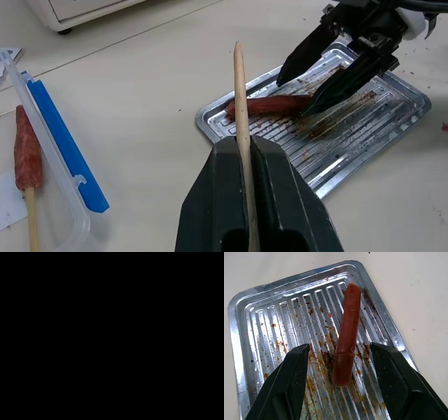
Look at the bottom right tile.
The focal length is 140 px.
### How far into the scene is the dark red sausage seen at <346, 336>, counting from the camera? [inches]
4.5in from the camera.

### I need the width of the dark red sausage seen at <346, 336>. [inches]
Approximately 0.6in.

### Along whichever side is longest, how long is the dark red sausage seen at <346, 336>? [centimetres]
Probably 9.6cm.

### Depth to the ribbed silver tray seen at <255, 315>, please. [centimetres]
It's about 14.5cm away.

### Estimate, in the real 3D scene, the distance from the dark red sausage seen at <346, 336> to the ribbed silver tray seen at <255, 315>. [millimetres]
It's about 100mm.

